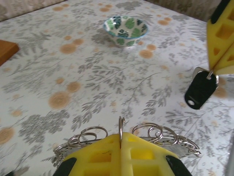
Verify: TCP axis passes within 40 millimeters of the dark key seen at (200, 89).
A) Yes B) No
B)
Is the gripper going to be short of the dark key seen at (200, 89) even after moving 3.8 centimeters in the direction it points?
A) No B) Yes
B)
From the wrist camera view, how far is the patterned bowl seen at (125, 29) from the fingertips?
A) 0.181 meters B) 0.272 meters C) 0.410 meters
C)
